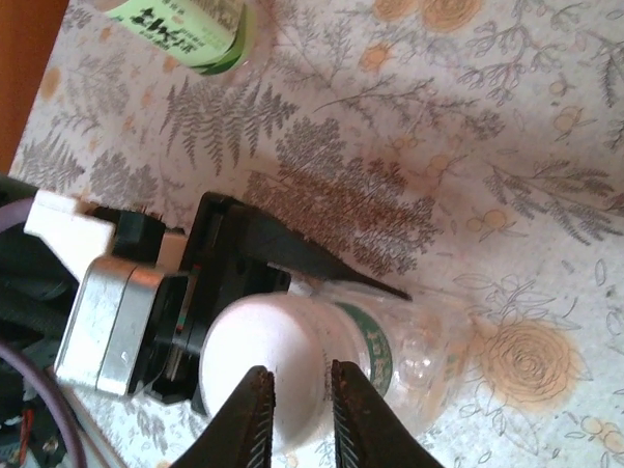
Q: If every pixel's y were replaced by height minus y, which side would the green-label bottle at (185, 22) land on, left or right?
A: left
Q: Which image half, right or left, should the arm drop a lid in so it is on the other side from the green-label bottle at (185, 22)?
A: right
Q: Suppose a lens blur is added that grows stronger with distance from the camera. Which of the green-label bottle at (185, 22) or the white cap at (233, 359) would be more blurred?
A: the green-label bottle
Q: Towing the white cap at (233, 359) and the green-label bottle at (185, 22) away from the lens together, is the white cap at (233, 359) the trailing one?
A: yes
